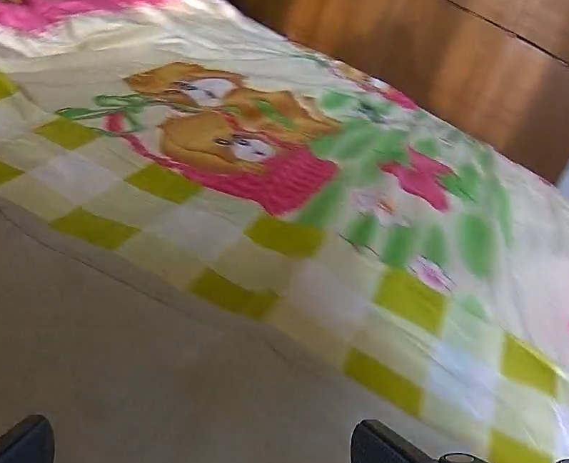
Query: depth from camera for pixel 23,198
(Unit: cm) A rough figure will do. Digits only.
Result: 33
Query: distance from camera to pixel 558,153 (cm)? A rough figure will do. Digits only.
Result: 185
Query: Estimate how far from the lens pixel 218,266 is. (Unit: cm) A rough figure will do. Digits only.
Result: 34
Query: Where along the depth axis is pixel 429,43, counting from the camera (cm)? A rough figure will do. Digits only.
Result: 189
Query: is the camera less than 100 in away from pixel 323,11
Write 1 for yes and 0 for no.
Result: 1
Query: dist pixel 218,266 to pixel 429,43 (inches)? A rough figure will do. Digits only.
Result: 72
